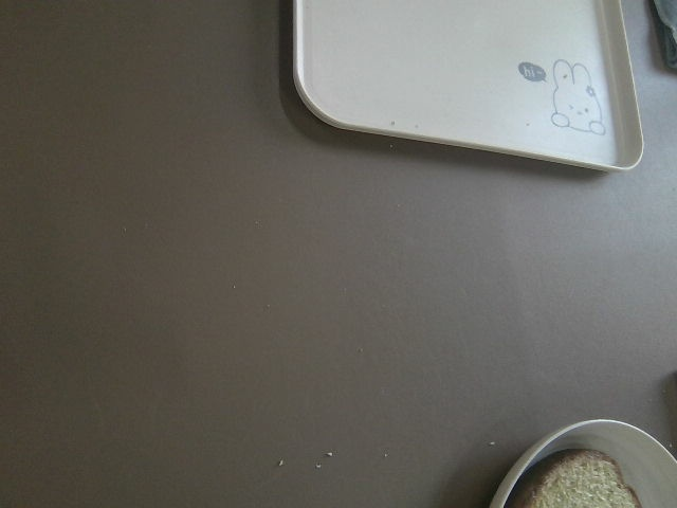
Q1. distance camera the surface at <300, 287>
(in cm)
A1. The surface at <300, 287> sits about 28.8 cm away.

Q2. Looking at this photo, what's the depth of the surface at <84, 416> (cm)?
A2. 23.4 cm.

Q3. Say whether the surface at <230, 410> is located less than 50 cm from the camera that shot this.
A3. yes

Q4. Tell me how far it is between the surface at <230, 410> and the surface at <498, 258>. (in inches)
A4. That's roughly 8.2 in.

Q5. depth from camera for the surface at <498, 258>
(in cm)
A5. Its depth is about 34.9 cm.

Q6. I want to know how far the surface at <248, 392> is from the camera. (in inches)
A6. Close to 10.5 in.

